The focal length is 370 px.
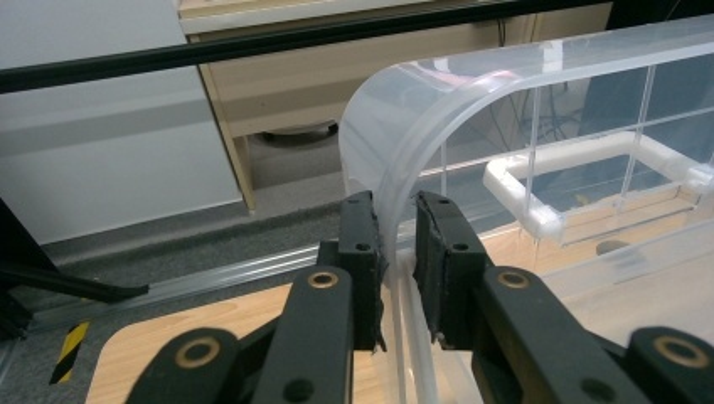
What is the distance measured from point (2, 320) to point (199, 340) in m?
1.408

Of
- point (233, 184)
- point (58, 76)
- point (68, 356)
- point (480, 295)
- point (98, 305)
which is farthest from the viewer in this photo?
point (233, 184)

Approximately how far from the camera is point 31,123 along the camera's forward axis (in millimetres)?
1057

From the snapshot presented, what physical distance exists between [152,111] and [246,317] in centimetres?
99.8

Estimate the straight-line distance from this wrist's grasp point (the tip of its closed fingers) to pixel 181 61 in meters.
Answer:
0.859

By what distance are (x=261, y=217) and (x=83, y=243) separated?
2.090 ft

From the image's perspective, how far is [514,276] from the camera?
3.03 inches

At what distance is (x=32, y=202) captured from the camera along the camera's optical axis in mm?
1192

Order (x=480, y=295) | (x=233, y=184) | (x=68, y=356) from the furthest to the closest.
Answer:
(x=233, y=184)
(x=68, y=356)
(x=480, y=295)

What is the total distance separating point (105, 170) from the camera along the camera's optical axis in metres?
1.194

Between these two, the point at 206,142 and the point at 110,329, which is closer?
the point at 110,329

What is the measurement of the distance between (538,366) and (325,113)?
130.7cm

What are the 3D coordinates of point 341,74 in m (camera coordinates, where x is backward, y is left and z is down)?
(-1.246, 0.057, -0.431)

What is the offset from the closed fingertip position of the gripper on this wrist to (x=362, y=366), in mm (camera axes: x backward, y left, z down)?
(-211, 5, 139)

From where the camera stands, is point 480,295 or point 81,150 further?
point 81,150

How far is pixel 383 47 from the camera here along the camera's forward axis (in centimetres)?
123.7

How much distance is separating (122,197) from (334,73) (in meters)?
0.854

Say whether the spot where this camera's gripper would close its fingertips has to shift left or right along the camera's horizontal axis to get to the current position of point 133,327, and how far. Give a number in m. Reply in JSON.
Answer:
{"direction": "left", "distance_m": 0.239}

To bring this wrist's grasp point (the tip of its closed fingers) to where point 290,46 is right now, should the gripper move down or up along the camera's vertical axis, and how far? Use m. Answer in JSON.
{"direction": "up", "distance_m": 0.367}

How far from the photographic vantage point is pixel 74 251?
4.325 feet

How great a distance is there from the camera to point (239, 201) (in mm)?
1404

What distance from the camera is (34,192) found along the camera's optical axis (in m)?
1.174

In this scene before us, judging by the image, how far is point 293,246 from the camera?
4.260ft

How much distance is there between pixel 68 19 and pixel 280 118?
61.6cm

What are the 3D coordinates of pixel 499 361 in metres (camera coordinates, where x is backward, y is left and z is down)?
(-0.073, -0.028, 0.032)

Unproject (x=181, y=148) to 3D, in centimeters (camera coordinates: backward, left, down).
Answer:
(-122.1, 59.2, -17.5)
